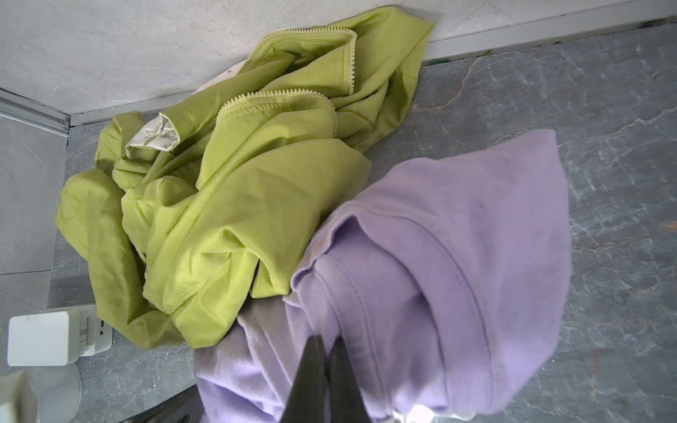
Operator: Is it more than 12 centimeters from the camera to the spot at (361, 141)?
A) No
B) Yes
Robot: B
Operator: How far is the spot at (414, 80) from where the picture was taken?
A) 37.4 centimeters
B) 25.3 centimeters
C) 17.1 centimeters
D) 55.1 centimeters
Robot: B
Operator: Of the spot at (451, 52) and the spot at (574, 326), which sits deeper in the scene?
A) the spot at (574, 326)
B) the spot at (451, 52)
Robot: B
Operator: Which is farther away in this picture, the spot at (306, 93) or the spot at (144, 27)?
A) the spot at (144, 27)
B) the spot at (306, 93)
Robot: A
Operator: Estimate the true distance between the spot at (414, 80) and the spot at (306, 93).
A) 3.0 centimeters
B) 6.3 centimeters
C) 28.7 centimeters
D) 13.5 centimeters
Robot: D
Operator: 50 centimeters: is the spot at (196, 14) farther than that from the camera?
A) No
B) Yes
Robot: A
